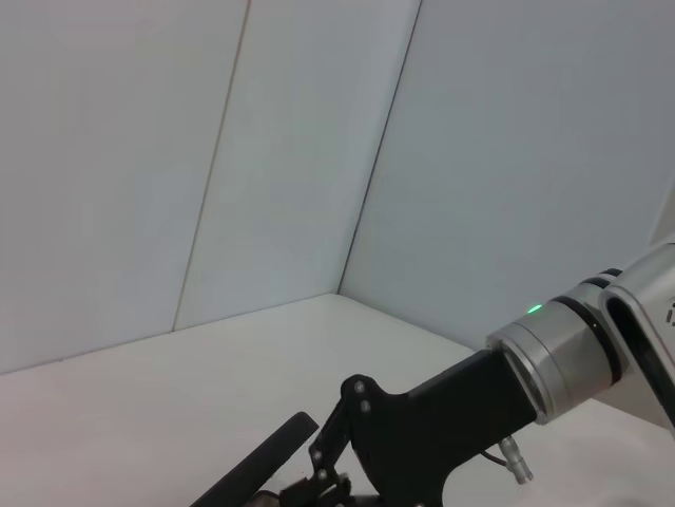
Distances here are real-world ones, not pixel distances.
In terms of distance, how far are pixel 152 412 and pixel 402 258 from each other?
1.737 ft

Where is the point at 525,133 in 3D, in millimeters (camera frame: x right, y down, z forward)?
(263, -166, 871)

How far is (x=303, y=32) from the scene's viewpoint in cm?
69.6

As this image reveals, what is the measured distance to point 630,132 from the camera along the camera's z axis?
817 millimetres

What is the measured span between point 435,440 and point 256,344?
0.415m

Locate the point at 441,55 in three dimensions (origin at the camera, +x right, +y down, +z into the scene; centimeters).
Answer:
(15.7, -28.5, 91.3)

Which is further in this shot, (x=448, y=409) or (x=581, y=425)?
(x=581, y=425)

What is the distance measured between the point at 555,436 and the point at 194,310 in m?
0.413

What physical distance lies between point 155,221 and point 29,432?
0.712ft

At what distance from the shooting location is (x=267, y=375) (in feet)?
2.113

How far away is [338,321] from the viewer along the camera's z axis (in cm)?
87.7

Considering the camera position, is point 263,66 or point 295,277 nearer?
point 263,66

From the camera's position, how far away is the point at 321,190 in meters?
0.856

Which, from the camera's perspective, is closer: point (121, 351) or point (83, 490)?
point (83, 490)

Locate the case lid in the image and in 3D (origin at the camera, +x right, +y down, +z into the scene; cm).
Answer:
[258,465], at (-3.6, 10.5, 32.6)

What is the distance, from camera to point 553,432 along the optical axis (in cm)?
70.8

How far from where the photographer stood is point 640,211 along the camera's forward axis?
0.822 m

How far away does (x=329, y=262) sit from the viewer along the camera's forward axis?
96.0 centimetres
